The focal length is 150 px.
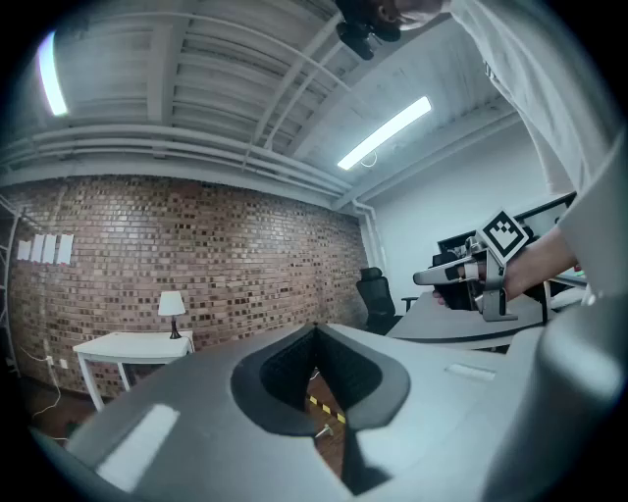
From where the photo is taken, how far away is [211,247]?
52.92 inches

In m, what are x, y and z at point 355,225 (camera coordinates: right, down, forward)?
(0.908, -0.568, 3.094)

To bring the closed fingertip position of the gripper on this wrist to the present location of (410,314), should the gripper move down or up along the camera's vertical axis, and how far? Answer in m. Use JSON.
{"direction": "down", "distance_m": 0.384}

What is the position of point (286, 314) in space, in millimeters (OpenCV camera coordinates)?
(-324, 744, 1652)

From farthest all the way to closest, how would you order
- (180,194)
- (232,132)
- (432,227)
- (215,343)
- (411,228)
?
(411,228) → (432,227) → (232,132) → (180,194) → (215,343)

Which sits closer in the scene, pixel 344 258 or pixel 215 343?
pixel 215 343

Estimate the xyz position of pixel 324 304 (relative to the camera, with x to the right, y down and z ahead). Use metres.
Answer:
(0.153, 0.757, 2.030)

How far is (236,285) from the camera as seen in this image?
1.412m

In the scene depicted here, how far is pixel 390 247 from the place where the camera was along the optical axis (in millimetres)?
2536

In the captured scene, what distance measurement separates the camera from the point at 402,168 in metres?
1.731

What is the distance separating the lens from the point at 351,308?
2356mm

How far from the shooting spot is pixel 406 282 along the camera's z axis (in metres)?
2.282

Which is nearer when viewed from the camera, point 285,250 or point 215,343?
point 215,343

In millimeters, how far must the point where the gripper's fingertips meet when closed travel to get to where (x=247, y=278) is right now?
1583

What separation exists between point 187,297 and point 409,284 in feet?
9.945

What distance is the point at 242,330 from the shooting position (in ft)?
4.310

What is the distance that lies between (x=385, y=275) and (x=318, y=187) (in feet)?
6.349

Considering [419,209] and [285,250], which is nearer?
[285,250]

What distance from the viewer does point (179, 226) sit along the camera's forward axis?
1174mm

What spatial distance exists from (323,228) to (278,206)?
2.727 feet

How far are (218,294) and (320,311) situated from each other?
1.299 metres

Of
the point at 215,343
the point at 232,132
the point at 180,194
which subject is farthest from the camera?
the point at 232,132

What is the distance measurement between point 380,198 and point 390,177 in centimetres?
67.5

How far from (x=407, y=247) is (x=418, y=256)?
9.38 inches

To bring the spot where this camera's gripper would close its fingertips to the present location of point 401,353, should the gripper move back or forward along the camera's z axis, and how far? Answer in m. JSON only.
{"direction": "back", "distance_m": 0.050}

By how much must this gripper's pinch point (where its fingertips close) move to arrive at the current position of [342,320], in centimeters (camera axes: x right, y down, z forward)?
(45.0, 102.3, 205.3)

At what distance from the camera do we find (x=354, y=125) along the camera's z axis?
1.580m
